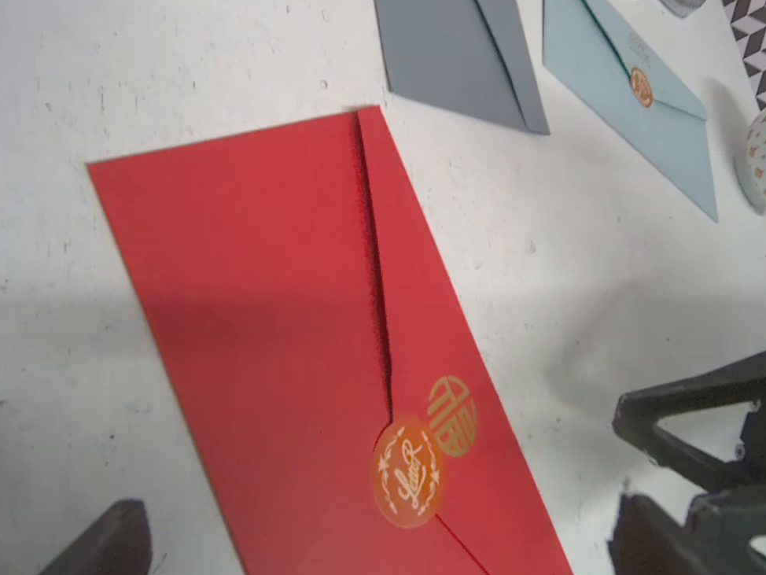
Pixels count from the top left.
If you ran np.flipud on the photo, which side would the light blue envelope appear on, left or right?
Answer: Right.
Sweeping a vertical line from the image's left edge toward its right, would it reach the light blue envelope before the round orange seal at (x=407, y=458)?
Answer: No.
Moving the light blue envelope and the round orange seal only sideways so that one eclipses the other as seen from the camera, which gets eclipsed, the light blue envelope or the round orange seal?
Answer: The light blue envelope.
